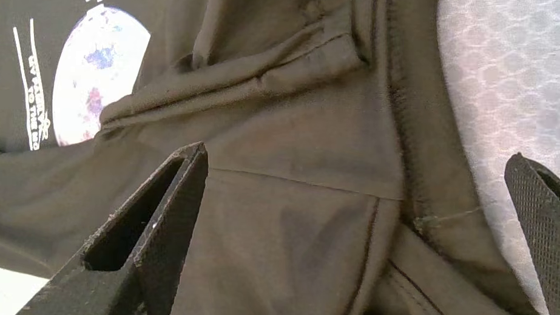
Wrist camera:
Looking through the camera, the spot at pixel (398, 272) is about 167 mm away.
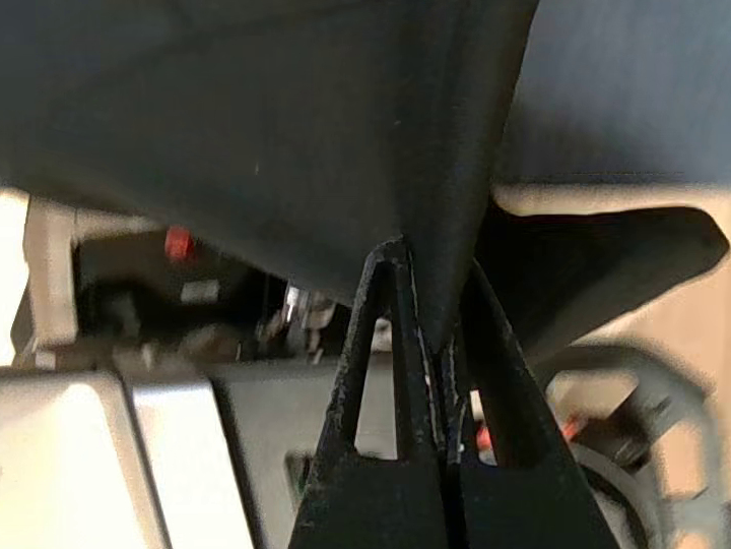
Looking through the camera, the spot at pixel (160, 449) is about 356 mm away.
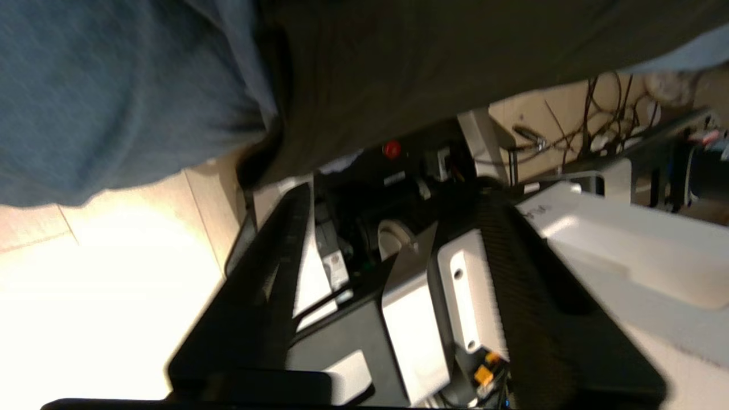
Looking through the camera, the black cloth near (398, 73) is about 171 mm away.
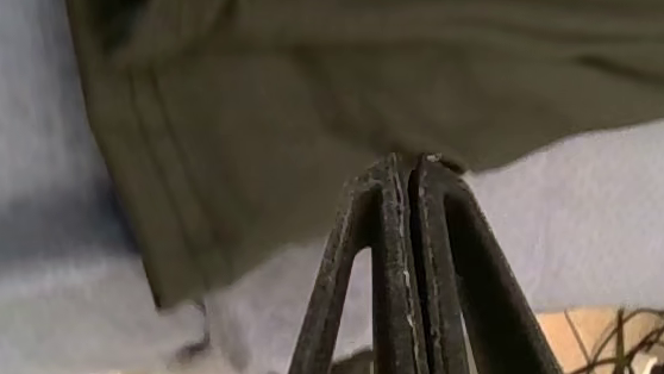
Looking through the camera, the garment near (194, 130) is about 186 mm away.
